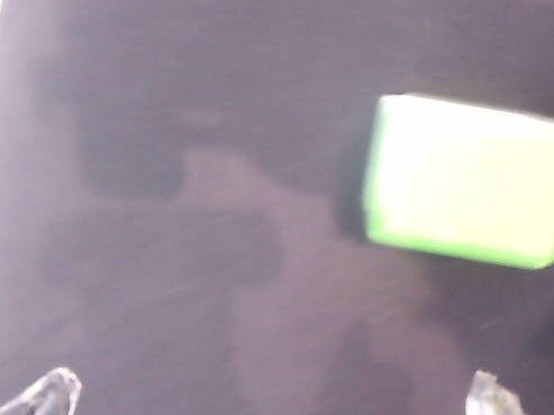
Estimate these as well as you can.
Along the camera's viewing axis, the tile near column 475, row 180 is 12 centimeters out.
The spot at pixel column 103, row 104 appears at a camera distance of 17 centimeters.
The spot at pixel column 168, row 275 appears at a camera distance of 19 centimeters.
